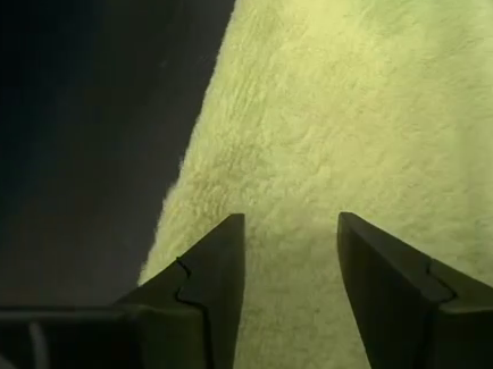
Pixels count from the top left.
Prompt: The lime green towel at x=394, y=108: how far in front of the fingers, along the direction the hand points (meters)? Just the number.
Response: 0.040

Prompt: Determine the lateral and vertical displacement of the end effector required to align it with the lime green towel in the gripper's frame. [meters]
Response: 0.040 right and 0.030 up

